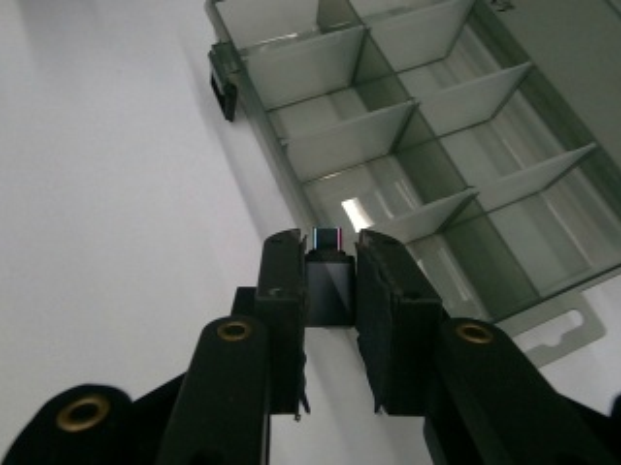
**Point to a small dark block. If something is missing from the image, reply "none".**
(328, 281)

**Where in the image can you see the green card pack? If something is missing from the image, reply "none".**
none

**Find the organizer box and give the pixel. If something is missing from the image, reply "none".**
(466, 146)

